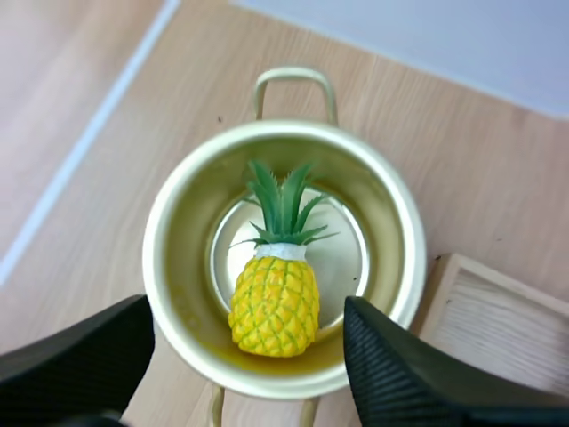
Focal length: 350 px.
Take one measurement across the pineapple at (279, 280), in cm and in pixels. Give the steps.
Real size ≈ 12.6 cm
Edge pixels: (269, 356), (295, 170)
Size in the image = √((295 - 269)² + (356 - 170)²) = 188 px
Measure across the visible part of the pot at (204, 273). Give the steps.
Real size ≈ 17.6 cm
Edge pixels: (181, 356), (379, 155)
Size in the image = √((379 - 181)² + (356 - 155)²) = 282 px
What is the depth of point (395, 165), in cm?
30.5
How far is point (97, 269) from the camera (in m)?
0.300
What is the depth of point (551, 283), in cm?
26.8
